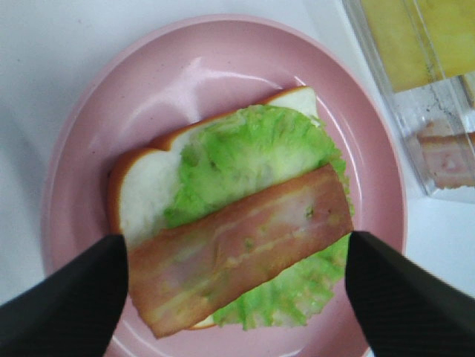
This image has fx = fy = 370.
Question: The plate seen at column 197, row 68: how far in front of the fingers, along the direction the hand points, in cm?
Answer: 10.1 centimetres ahead.

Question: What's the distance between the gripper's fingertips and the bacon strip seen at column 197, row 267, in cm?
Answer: 5.3 centimetres from the fingertips.

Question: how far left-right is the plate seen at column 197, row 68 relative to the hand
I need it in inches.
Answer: Around 0.8 inches to the left.

